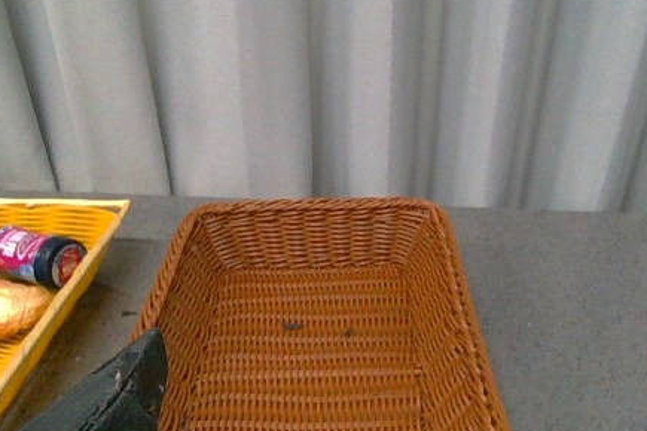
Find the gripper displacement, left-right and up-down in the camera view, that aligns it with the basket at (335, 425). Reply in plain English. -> Lining the jaws up with the basket at (335, 425) requires a translation of 0.8 inches to the left and 10.4 inches down.
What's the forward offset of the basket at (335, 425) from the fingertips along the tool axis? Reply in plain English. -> For the fingertips to be even with the basket at (335, 425), the arm must advance 8.0 inches.
